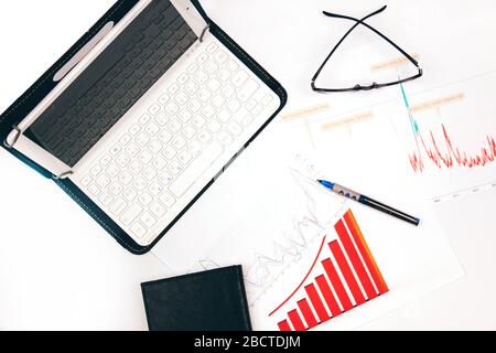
the depth at the black notebook at pixel (198, 302)? Reply in plain English.
I'd say 34.7 inches.
Checking: how far is the white keyboard at pixel (178, 142) from the blue and white pen at pixel (368, 202)? Reply in plain English.
Roughly 9.7 inches in a straight line.
Distance of the eyeglasses at pixel (378, 33) relative to the black notebook at pixel (198, 302)? Reply in plain English.
That's roughly 15.8 inches.
